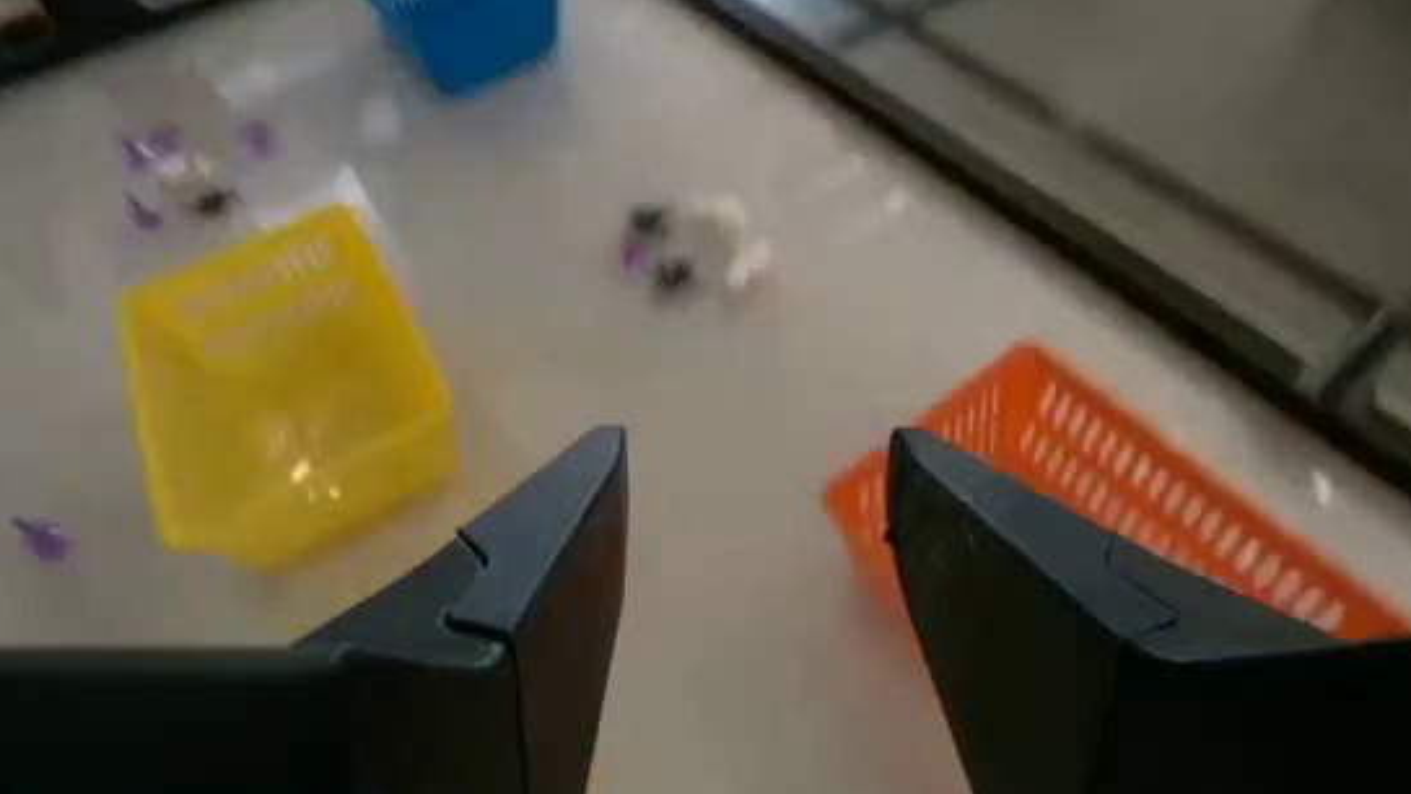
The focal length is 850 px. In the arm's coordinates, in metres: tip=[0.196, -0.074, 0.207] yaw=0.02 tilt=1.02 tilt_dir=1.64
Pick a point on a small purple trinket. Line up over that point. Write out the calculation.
Small purple trinket: pixel (47, 543)
Spot straight below the gripper: (784, 790)
Gap right in the image ≈ -0.308 m
Gap up in the image ≈ 0.095 m
Image right, in the arm's axes = (cos(yaw), sin(yaw)) = (cos(0.02), sin(0.02)) = (1.000, 0.020)
Image up, in the arm's axes = (-sin(yaw), cos(yaw)) = (-0.020, 1.000)
Move = gap right × image right + gap up × image up = -0.308 × (1.000, 0.020) + 0.095 × (-0.020, 1.000) = (-0.310, 0.089) m
Target = tip + move = (0.196, -0.074) + (-0.310, 0.089) = (-0.114, 0.015) m
Length of the move = √((-0.310)² + 0.089²) = 0.323 m
Lined up already (within 0.02 m)? 0.323 ≥ 0.02, so no
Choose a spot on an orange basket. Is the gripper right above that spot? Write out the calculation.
Orange basket: pixel (1023, 416)
Spot straight below the gripper: (784, 790)
Gap right in the image ≈ 0.104 m
Gap up in the image ≈ 0.130 m
Image right, in the arm's axes = (cos(yaw), sin(yaw)) = (cos(0.02), sin(0.02)) = (1.000, 0.020)
Image up, in the arm's axes = (-sin(yaw), cos(yaw)) = (-0.020, 1.000)
Move = gap right × image right + gap up × image up = 0.104 × (1.000, 0.020) + 0.130 × (-0.020, 1.000) = (0.101, 0.132) m
Target = tip + move = (0.196, -0.074) + (0.101, 0.132) = (0.297, 0.058) m
Length of the move = √(0.101² + 0.132²) = 0.166 m
Lined up (within 0.02 m)? 0.166 ≥ 0.02, so no
